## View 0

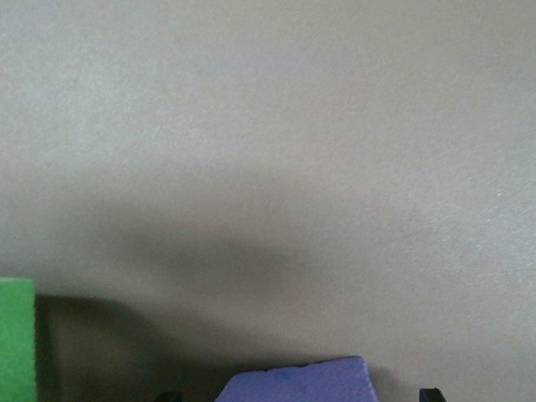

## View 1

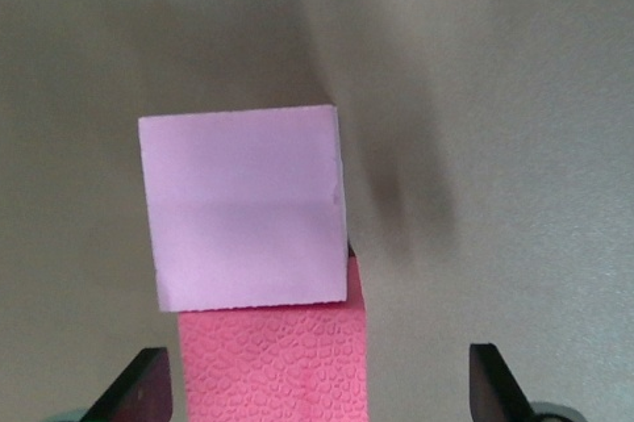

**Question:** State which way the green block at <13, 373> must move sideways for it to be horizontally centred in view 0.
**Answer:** right

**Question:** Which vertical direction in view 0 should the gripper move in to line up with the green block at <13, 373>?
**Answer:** up

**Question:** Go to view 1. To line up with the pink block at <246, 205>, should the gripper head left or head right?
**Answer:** left

